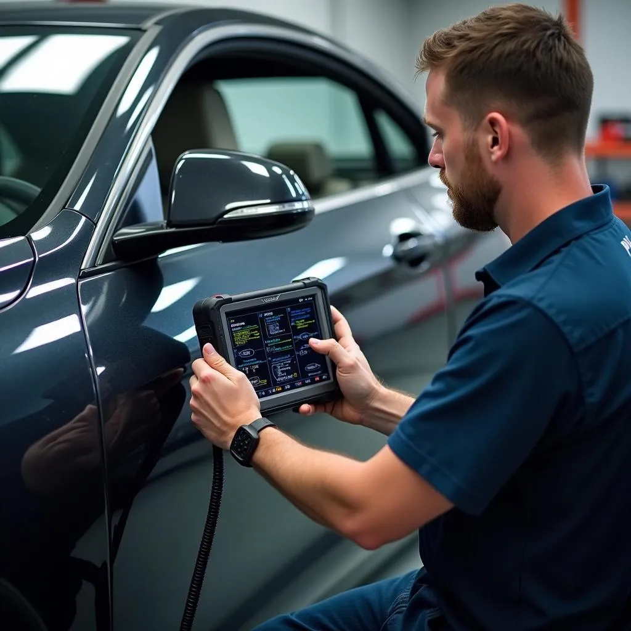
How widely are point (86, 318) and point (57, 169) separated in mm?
366

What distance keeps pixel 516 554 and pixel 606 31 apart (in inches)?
347

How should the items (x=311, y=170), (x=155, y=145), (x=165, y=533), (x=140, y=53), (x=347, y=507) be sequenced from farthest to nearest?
(x=311, y=170) → (x=155, y=145) → (x=140, y=53) → (x=165, y=533) → (x=347, y=507)

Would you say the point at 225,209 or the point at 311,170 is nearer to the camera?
the point at 225,209

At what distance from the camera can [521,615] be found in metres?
1.19

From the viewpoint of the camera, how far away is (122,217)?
1456 mm

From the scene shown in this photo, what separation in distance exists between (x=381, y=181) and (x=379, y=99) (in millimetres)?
378

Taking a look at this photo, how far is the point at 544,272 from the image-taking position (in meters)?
1.12

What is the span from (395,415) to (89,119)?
70 cm

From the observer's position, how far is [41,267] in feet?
4.18

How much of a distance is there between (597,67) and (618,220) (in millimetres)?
8559

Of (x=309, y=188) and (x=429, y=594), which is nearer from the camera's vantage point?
(x=429, y=594)

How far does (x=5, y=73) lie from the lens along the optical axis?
1.81 m

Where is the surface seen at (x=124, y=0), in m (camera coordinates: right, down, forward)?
(-0.44, -0.72, 2.18)

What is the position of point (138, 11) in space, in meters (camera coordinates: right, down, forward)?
(-0.35, -0.60, 1.88)

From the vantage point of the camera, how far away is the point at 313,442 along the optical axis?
1.76 metres

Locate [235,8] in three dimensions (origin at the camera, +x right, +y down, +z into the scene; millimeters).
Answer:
(-176, -677, 2107)

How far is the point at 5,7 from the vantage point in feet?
6.80

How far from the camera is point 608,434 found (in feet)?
3.71

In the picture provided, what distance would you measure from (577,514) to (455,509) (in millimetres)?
155

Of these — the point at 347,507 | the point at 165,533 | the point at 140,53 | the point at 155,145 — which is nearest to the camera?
the point at 347,507

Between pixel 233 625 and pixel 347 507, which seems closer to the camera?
pixel 347 507

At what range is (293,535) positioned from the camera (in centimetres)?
173
